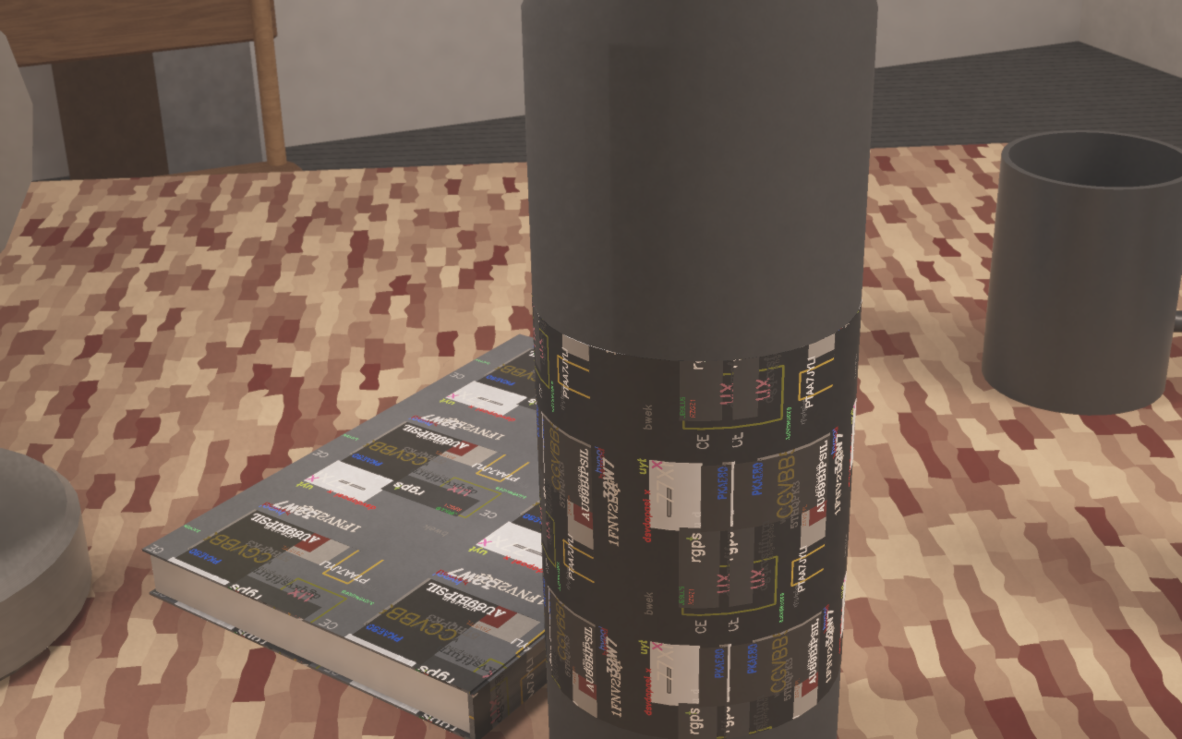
Pixel (729, 580) lies at roughly 42 centimeters from the camera.
In this image, the depth of pixel (776, 715) is roughly 45 centimeters.
The camera's distance to pixel (1037, 430) comes out to 69 centimeters.
The real-world distance between pixel (434, 445) and pixel (189, 568) is approximately 12 centimeters.
